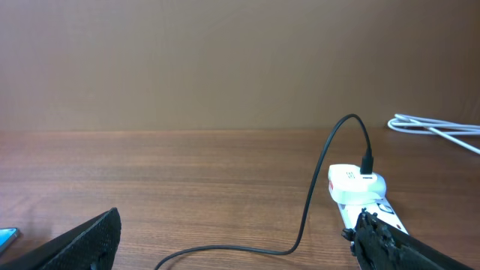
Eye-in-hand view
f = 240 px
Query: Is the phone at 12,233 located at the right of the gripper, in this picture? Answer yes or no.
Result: No.
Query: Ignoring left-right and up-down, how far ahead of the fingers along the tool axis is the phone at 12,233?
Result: 174 mm.
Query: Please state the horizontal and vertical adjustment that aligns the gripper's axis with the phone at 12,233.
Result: Left by 314 mm and down by 194 mm.
